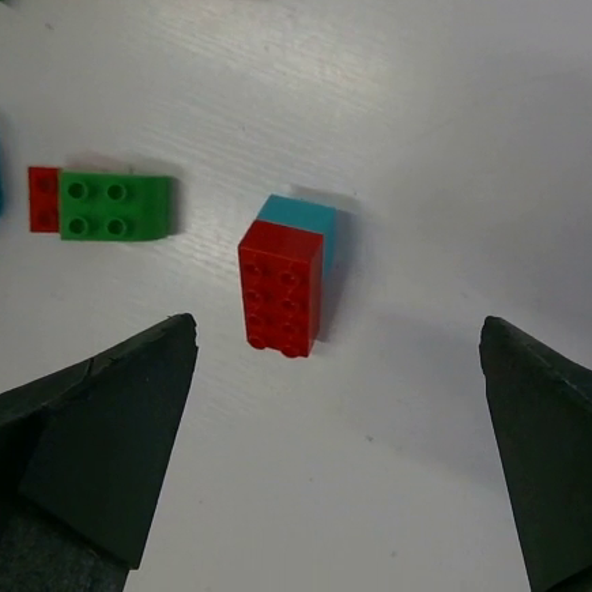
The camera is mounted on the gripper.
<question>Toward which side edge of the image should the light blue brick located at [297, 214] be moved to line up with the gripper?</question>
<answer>right</answer>
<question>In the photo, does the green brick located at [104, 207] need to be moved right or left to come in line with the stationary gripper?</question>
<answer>right</answer>
